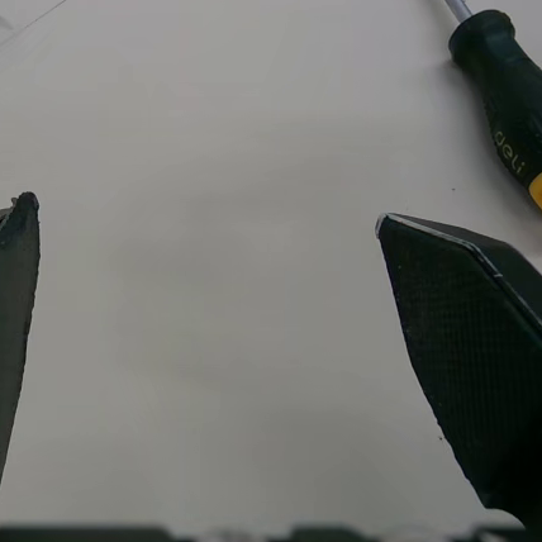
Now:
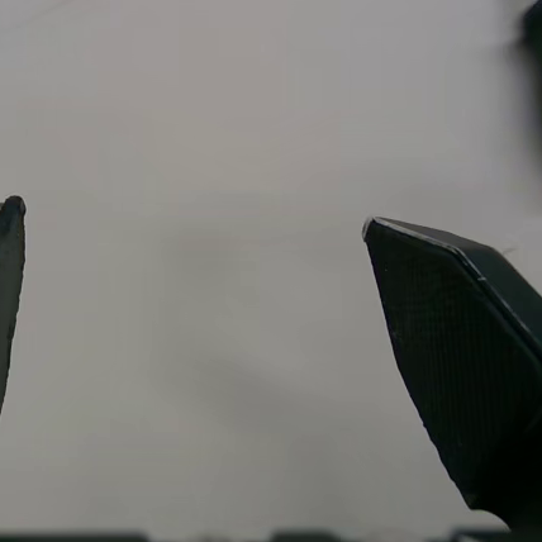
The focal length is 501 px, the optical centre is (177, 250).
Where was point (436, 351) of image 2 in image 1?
on the gripper
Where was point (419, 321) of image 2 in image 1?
on the gripper
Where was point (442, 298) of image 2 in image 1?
on the gripper
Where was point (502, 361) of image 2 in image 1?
on the gripper
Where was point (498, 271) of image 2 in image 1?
on the gripper
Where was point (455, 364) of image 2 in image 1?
on the gripper
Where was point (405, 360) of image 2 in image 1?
on the gripper
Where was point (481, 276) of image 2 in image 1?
on the gripper
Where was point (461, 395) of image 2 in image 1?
on the gripper
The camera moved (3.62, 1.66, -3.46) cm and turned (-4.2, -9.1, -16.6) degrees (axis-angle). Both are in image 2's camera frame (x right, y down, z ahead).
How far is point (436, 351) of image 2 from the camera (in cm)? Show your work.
In image 1: it moves with the camera, so can't triangulate
Depth ≈ 7.6 cm
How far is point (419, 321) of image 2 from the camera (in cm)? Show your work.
In image 1: it moves with the camera, so can't triangulate
Depth ≈ 8.1 cm
